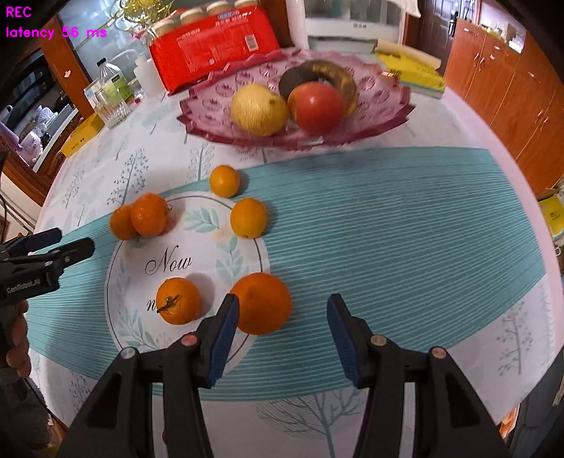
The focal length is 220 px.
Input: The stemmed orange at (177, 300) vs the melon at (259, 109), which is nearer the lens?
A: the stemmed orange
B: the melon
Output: A
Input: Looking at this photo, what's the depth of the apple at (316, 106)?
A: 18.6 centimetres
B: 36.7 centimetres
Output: A
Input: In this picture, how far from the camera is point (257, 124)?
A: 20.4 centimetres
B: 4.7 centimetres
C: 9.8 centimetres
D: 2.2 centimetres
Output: A
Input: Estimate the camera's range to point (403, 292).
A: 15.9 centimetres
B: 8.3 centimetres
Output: A
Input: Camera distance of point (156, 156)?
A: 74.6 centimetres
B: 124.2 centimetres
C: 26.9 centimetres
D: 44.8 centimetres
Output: C
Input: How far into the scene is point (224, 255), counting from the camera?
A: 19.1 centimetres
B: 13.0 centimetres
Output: A
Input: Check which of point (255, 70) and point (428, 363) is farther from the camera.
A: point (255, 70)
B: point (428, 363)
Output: A
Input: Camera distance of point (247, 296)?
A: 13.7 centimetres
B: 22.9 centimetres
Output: A
